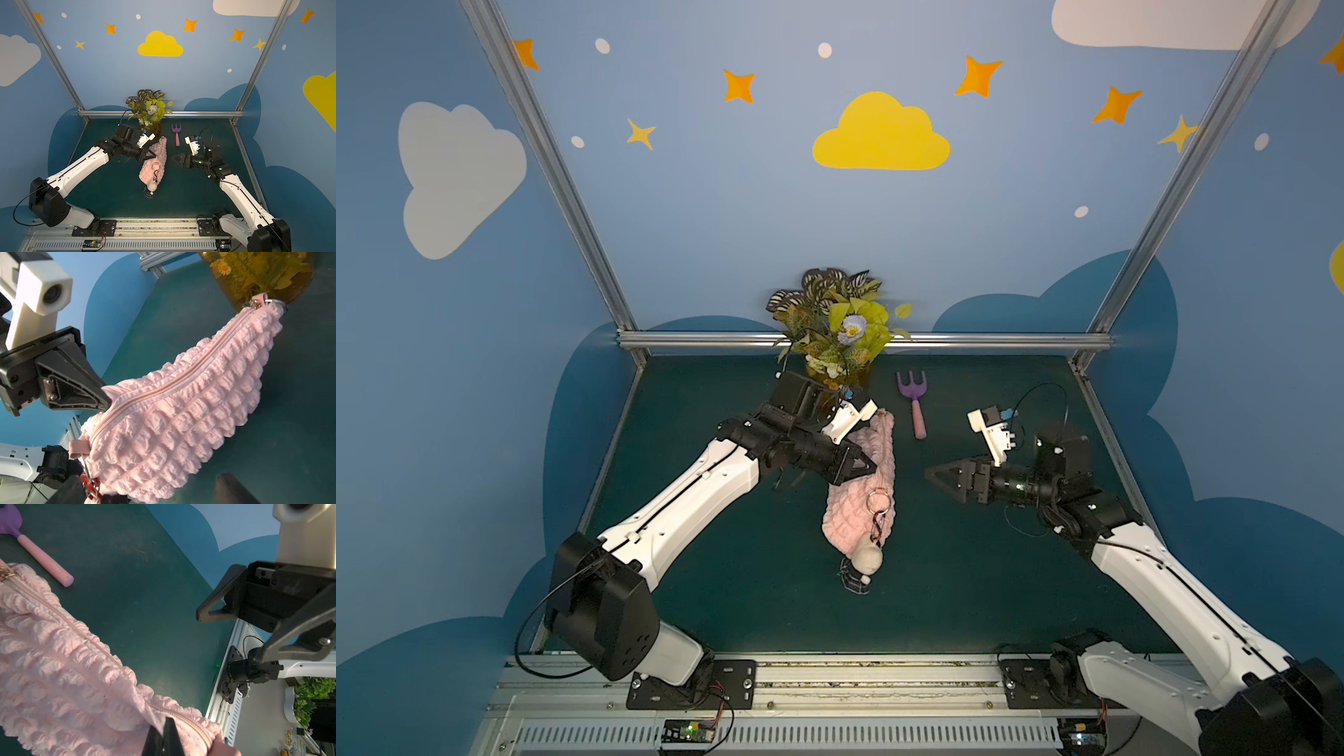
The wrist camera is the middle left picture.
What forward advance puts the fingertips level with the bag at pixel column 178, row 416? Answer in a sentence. The gripper's remaining advance to be level with the bag at pixel column 178, row 416 is 9.8 cm.
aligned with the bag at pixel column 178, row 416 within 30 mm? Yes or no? No.
